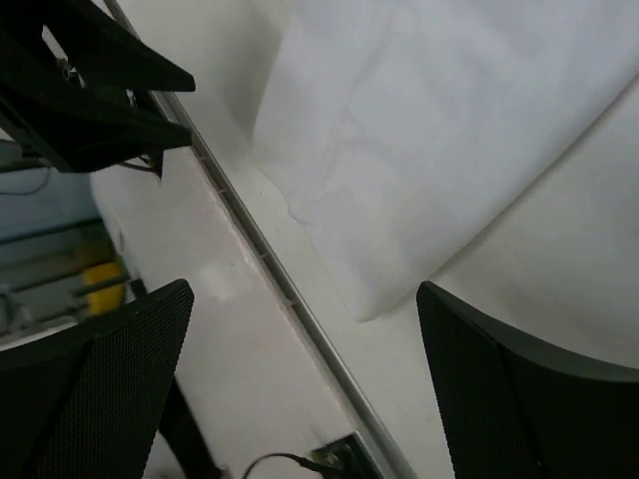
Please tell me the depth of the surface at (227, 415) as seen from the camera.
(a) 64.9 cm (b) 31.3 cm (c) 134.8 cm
a
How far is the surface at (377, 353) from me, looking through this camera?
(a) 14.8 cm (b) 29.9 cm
b
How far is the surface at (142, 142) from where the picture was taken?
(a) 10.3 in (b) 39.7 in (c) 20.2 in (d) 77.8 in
a
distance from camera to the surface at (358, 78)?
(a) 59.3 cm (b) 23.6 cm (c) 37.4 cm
b
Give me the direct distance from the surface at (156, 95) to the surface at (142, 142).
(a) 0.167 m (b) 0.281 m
b
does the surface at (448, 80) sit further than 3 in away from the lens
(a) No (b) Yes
b
